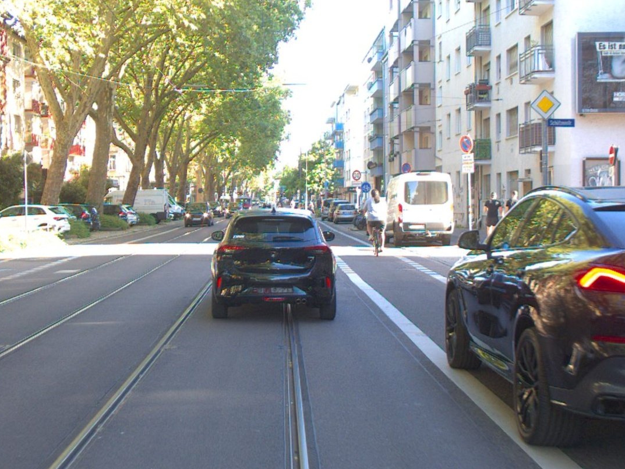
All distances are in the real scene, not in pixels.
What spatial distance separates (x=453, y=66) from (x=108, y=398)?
50.9m

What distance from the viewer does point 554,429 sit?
20.4 ft

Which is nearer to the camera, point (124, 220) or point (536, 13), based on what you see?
point (536, 13)

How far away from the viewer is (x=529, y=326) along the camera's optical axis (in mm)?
6771

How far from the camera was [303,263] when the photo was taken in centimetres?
1203

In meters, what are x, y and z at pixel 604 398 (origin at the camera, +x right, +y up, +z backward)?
(1.67, -0.90, -5.57)

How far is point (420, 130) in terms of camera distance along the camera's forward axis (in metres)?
69.3

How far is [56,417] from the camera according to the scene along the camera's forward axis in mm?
6859

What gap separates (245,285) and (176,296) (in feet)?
12.2

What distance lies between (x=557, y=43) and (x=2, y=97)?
49.1 meters

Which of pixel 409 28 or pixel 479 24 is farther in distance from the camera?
pixel 409 28

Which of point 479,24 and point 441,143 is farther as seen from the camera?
point 441,143

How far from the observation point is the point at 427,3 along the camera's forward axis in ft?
217

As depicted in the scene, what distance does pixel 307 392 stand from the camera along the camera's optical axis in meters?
7.81

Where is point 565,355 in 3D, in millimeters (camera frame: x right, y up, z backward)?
(1466, -670, -5614)

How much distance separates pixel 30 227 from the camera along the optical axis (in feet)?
110

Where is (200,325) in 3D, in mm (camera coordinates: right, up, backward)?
(-1431, -1106, -11945)

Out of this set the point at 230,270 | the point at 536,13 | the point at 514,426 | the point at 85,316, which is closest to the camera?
the point at 514,426

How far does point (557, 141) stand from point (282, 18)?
54.9ft

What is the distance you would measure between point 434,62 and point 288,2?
19.5 m

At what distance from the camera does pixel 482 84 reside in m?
47.5

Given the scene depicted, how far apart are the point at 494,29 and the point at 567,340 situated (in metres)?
43.3

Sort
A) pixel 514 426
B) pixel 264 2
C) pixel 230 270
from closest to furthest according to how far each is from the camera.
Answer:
pixel 514 426, pixel 230 270, pixel 264 2
